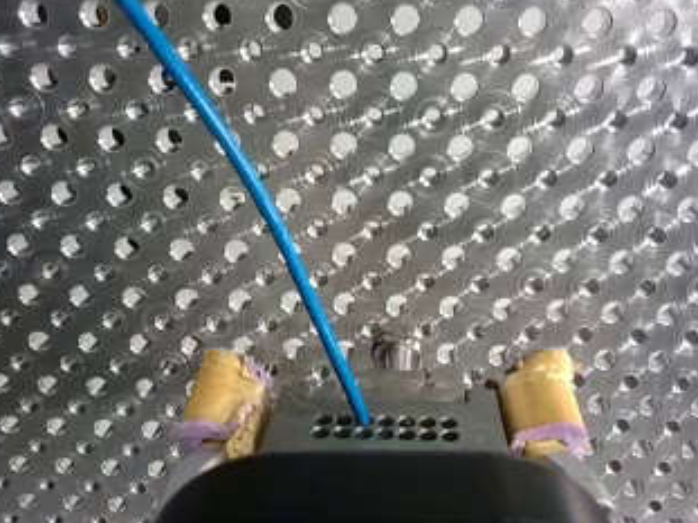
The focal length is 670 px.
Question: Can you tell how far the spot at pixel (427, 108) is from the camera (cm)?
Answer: Its depth is about 22.5 centimetres.

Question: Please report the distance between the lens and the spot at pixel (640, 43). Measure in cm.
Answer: Roughly 21.3 centimetres.

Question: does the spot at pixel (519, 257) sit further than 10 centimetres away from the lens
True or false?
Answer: true

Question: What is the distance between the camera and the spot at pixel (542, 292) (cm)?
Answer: Estimated at 24.6 centimetres.

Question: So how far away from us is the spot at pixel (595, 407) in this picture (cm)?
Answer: 26.4 centimetres from the camera.

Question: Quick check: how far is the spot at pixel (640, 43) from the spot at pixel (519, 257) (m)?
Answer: That's roughly 0.079 metres.

